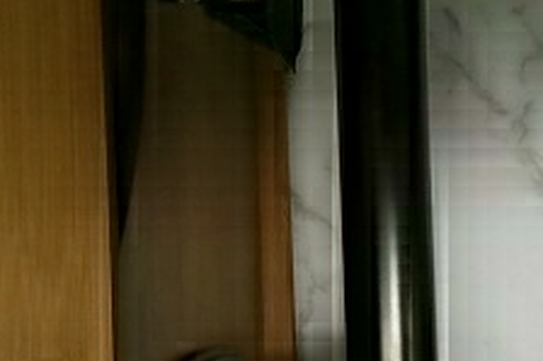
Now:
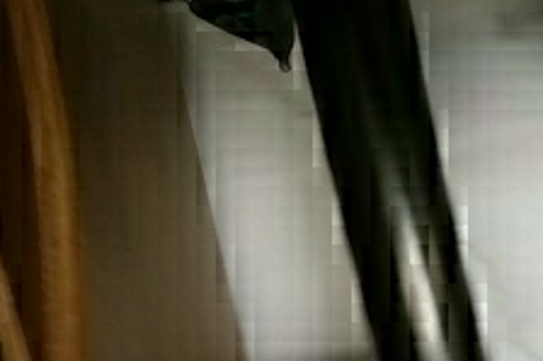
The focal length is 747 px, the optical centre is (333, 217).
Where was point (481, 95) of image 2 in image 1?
out of view
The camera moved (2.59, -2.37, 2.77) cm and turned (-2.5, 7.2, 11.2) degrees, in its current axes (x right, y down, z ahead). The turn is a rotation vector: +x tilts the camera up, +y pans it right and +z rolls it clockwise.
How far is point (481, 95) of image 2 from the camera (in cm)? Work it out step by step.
In image 1: out of view, so can't triangulate
Depth: about 21.3 cm
